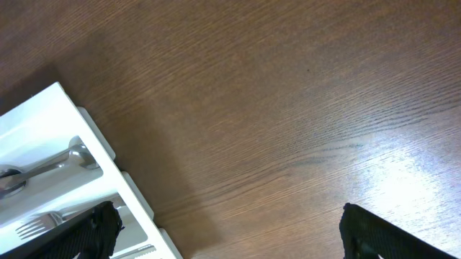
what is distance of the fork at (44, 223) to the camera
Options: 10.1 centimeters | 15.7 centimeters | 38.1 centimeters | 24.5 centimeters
38.1 centimeters
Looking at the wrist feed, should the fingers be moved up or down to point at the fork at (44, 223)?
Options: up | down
down
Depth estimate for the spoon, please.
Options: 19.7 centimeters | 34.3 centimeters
34.3 centimeters
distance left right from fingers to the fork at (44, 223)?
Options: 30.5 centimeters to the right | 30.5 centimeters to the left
30.5 centimeters to the left
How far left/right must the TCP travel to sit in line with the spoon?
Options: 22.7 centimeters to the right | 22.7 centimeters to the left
22.7 centimeters to the left
